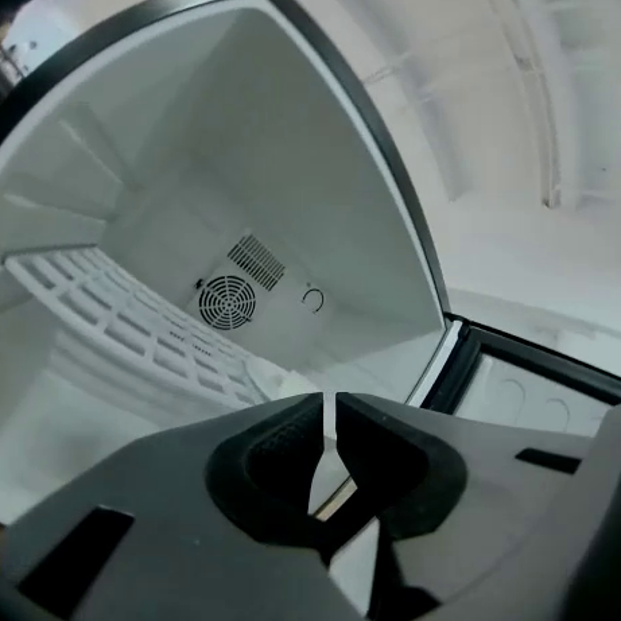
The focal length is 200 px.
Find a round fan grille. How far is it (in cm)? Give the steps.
Position in the image: (224, 305)
Edges: (198, 303), (255, 303)
Span in pixels = 255 - 198 = 57 px
True span ≈ 8.0 cm
Depth = focal length * true span / span in pixels = 200 * 8.0 / 57 = 28.1 cm
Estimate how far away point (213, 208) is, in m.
0.232
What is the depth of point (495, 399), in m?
0.188
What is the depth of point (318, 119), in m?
0.111
